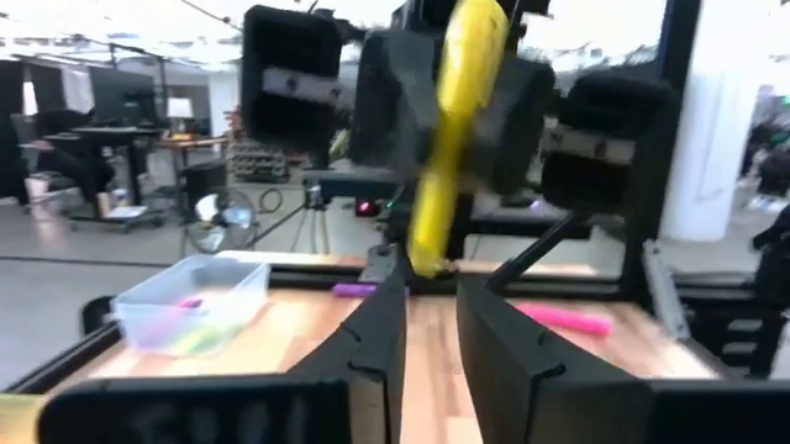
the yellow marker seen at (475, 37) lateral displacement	right 1.2 centimeters
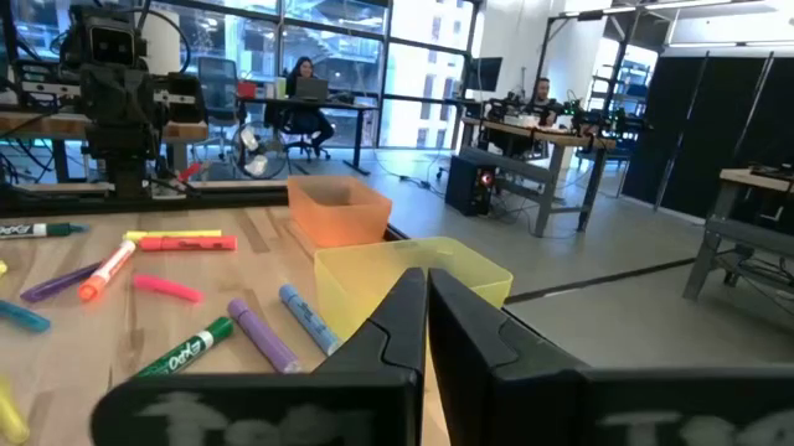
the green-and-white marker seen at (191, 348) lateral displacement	left 18.2 centimeters
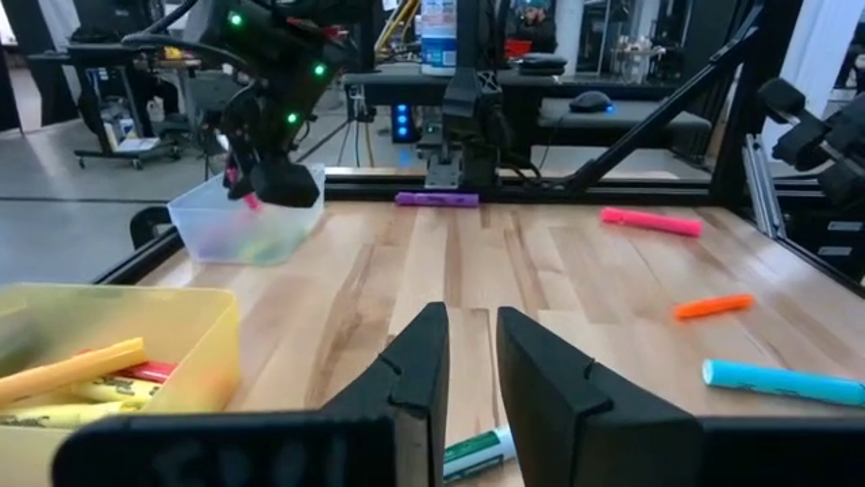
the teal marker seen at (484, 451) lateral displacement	right 1.7 centimeters
